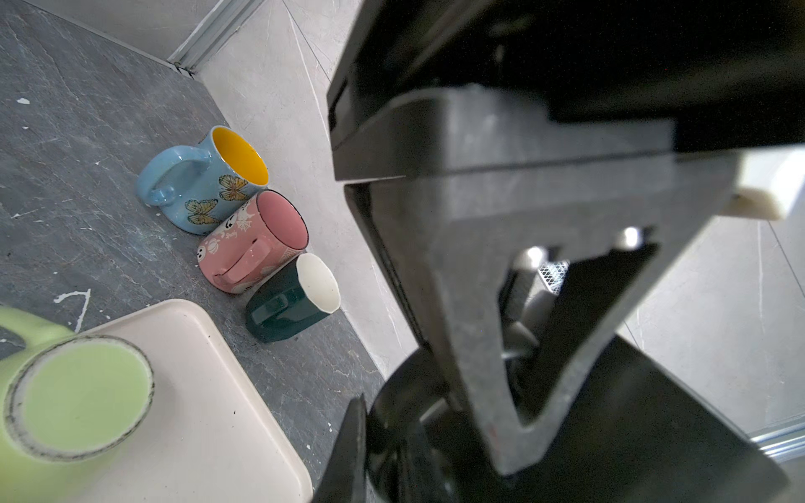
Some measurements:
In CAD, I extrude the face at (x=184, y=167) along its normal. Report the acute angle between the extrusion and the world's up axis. roughly 87 degrees
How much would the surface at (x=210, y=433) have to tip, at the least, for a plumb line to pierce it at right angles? roughly 3 degrees
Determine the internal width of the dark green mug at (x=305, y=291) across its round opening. roughly 7.8 centimetres
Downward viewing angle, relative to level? roughly 12 degrees
